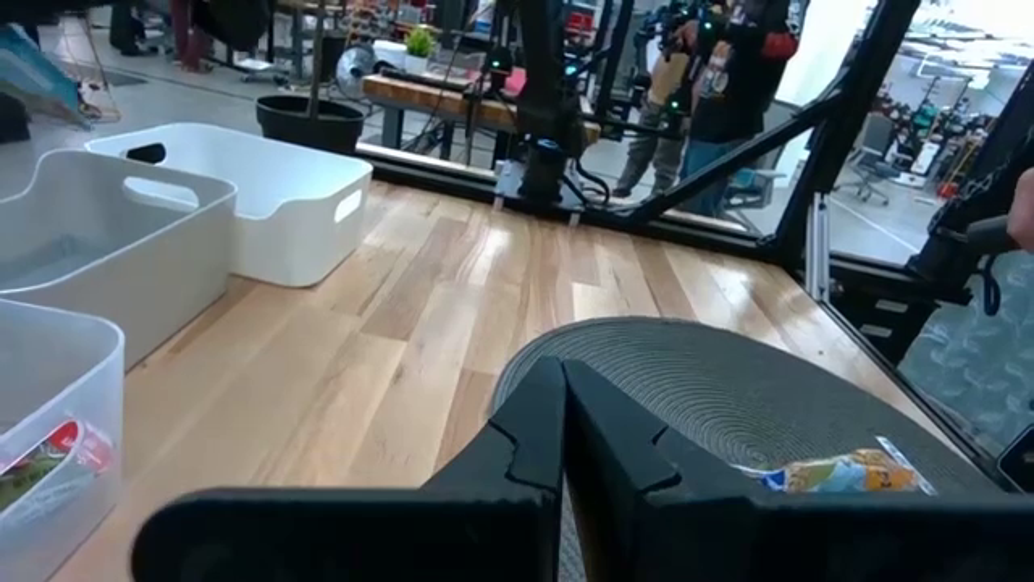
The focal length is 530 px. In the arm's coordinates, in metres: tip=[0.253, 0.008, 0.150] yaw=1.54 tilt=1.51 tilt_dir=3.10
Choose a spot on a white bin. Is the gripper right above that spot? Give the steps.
White bin: at (299, 220)
Where the gripper would land: below the picture
Offset right in the picture ≈ -0.170 m
Offset up in the picture ≈ 0.295 m
Picture right, in the arm's axes = (cos(yaw), sin(yaw)) = (cos(1.54), sin(1.54)) = (0.031, 1.000)
Picture up, in the arm's axes = (-sin(yaw), cos(yaw)) = (-1.000, 0.031)
Move = offset right × picture right + offset up × picture up = -0.170 × (0.031, 1.000) + 0.295 × (-1.000, 0.031) = (-0.300, -0.161) m
Target = tip + move = (0.253, 0.008) + (-0.300, -0.161) = (-0.047, -0.153) m
Length of the move = √((-0.300)² + (-0.161)²) = 0.340 m
Lined up (within 0.02 m)? 0.340 ≥ 0.02, so no
